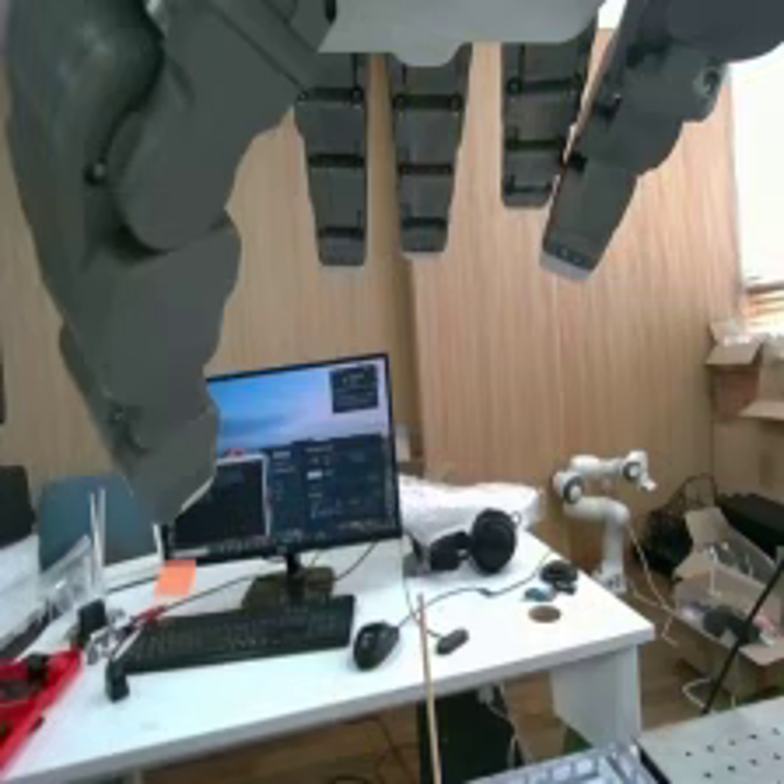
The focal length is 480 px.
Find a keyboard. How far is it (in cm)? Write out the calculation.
Location: (215, 638)
Edge pixels: (132, 648), (351, 621)
Apparent size = √((351 − 132)² + (648 − 621)²) = 221 px
Real size ≈ 43.0 cm
Depth = focal length × real size ÷ apparent size = 480 × 43.0 ÷ 221 = 93.4 cm
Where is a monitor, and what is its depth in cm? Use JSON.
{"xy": [306, 453], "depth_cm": 111.2}
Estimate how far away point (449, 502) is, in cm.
118.5
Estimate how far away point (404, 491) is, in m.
1.174
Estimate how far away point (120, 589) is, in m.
1.262
